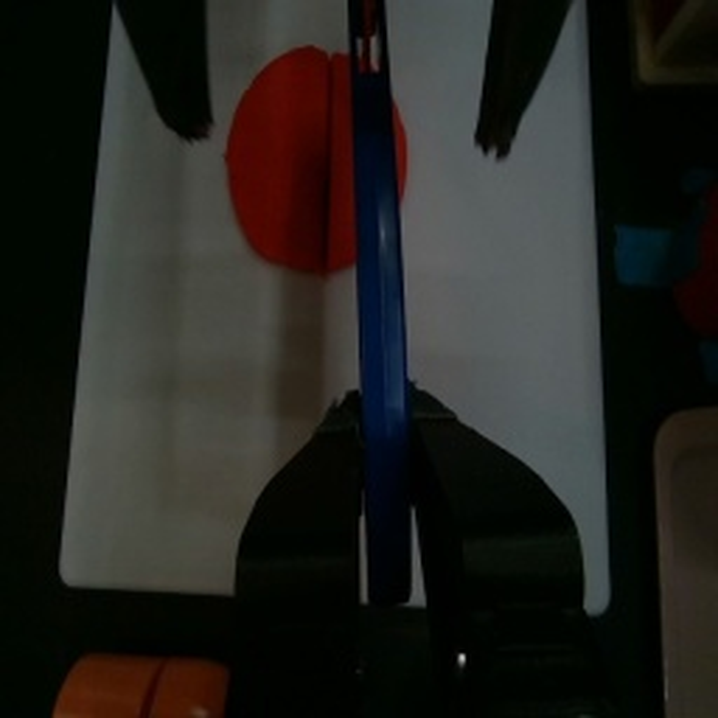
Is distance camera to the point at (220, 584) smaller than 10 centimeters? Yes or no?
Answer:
no
